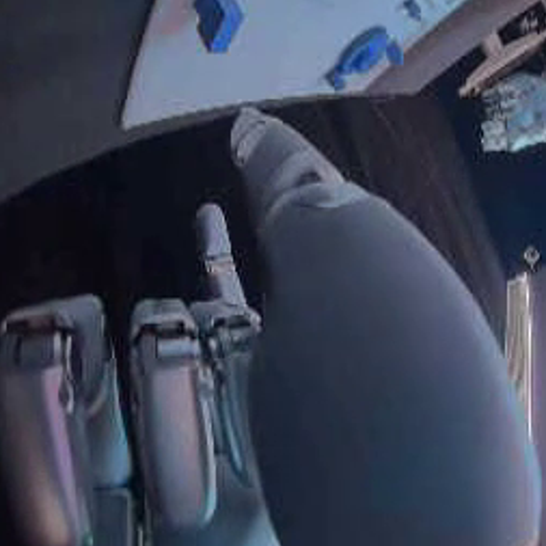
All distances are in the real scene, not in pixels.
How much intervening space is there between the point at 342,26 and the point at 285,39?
0.064 m

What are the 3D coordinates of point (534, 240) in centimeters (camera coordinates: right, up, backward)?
(255.7, 25.7, -212.5)

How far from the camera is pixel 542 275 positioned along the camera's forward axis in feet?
6.780

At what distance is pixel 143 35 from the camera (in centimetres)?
12.6

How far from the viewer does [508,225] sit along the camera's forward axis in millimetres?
2272

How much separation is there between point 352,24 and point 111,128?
0.716ft

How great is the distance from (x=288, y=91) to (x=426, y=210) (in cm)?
133.2

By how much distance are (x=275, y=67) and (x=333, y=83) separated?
3.87 inches

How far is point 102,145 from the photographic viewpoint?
18.7cm

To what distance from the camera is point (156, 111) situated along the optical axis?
0.188m

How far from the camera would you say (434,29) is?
12.77 inches

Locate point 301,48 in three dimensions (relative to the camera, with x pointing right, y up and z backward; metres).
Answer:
(0.022, 0.156, -0.223)

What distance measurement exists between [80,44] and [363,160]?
109.4 cm

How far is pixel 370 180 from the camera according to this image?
41.77 inches

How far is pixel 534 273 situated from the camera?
2.194m

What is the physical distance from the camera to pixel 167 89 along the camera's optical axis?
0.571ft

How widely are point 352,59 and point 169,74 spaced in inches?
7.91

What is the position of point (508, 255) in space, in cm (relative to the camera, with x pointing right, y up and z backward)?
(239.8, 14.2, -235.8)
